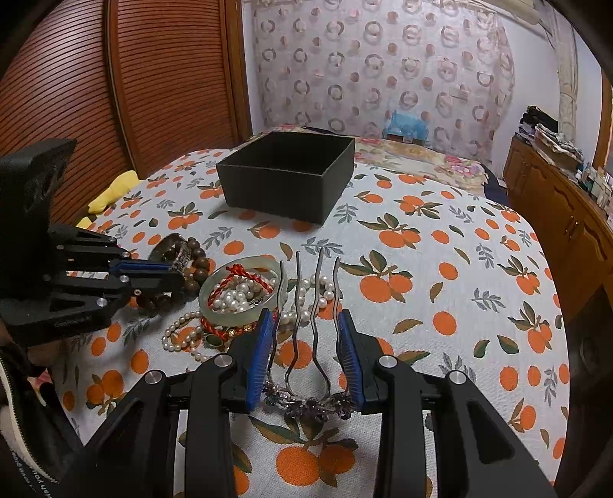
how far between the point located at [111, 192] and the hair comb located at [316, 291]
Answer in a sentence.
The real-world distance between the point located at [111, 192] and the hair comb located at [316, 291] is approximately 71.9 cm.
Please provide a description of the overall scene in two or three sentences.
The photograph shows a room with a table covered by a white cloth printed with fruit and leaves, on which jewellery and a container are placed. Black gripper equipment occupies the foreground and holds a metal item with wavy prongs. Wooden furniture stands on both sides, and a decorated curtain hangs at the back.
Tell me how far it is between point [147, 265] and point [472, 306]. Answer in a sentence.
The distance of point [147, 265] from point [472, 306] is about 26.4 cm.
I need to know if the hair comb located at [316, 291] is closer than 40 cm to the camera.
Yes.
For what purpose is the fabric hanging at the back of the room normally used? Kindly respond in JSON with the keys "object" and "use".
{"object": "curtain", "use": "covering a window to provide privacy and reduce incoming light"}
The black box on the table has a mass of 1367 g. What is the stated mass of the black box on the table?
1367 g
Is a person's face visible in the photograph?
No, a person's face is not visible.
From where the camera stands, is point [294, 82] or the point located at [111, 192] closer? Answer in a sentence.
Depth-wise, of point [294, 82] and the point located at [111, 192], the nearer is the point located at [111, 192].
